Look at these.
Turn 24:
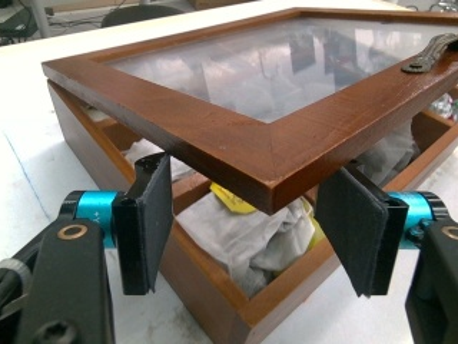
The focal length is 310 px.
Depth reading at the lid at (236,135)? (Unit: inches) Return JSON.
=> {"estimate_in": 3.3}
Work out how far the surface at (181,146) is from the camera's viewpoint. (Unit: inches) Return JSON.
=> {"estimate_in": 3.4}
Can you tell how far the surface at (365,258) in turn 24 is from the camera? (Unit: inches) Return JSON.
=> {"estimate_in": 3.0}
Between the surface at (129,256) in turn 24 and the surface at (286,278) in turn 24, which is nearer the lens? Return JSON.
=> {"estimate": "surface at (129,256) in turn 24"}
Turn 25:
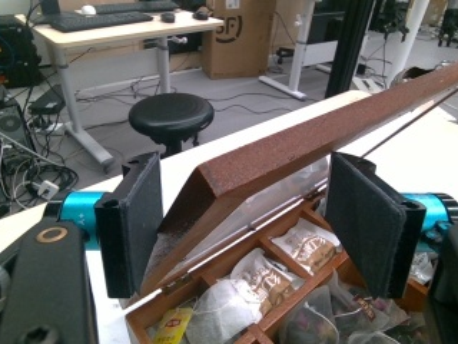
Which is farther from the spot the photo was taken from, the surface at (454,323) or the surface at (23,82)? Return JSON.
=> {"estimate": "surface at (23,82)"}
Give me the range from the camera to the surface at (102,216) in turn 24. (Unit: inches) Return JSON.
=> {"estimate_in": 3.0}
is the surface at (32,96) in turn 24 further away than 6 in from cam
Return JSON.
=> {"estimate": true}
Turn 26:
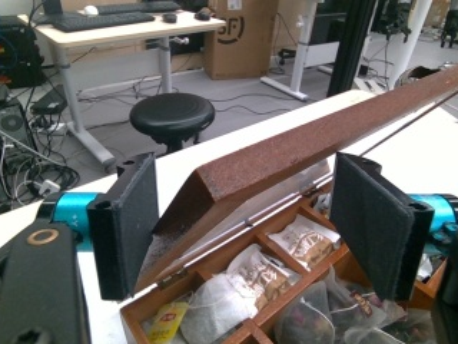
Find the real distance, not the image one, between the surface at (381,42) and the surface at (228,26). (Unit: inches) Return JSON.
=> {"estimate_in": 74.7}
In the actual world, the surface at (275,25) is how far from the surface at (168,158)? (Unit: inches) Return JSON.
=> {"estimate_in": 108.8}
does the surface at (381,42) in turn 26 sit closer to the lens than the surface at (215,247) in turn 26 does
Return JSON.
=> {"estimate": false}
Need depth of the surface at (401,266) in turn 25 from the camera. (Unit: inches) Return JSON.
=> {"estimate_in": 3.0}
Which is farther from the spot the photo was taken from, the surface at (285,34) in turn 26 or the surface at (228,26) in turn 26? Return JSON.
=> {"estimate": "surface at (285,34) in turn 26"}
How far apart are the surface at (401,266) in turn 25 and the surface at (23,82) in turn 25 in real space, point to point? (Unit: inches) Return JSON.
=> {"estimate_in": 112.0}
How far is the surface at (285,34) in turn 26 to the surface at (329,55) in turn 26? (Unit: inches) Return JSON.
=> {"estimate_in": 30.9}
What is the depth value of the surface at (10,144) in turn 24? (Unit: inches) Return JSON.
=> {"estimate_in": 8.8}
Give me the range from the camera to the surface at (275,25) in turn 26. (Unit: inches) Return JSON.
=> {"estimate_in": 112.4}
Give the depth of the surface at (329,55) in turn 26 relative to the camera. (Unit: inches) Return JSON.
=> {"estimate_in": 96.1}
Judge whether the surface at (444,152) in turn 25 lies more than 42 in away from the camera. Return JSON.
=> {"estimate": false}
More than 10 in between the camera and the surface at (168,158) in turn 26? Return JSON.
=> {"estimate": true}
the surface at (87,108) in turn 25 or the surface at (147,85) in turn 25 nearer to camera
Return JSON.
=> {"estimate": "surface at (87,108) in turn 25"}
